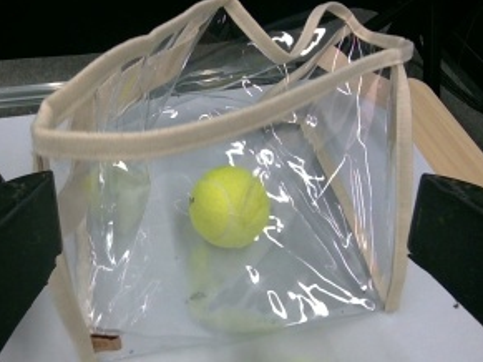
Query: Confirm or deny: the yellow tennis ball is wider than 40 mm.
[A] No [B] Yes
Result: [B] Yes
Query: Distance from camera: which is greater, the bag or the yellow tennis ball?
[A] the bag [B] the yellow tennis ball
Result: [A] the bag
